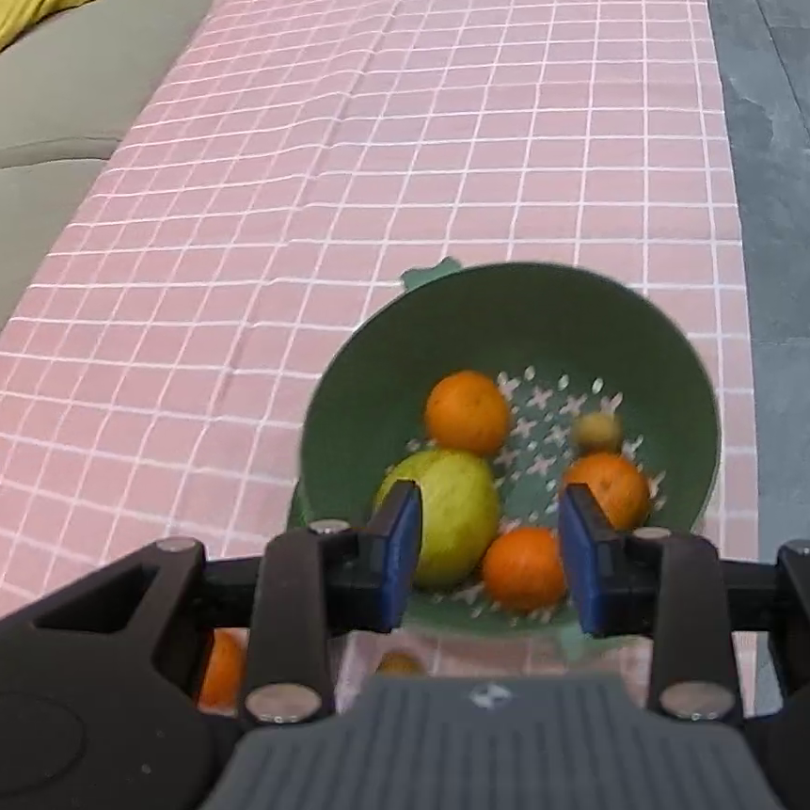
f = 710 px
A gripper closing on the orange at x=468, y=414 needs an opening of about 45mm.
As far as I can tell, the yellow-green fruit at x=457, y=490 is 330mm from the camera.
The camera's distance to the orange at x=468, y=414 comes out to 355mm.
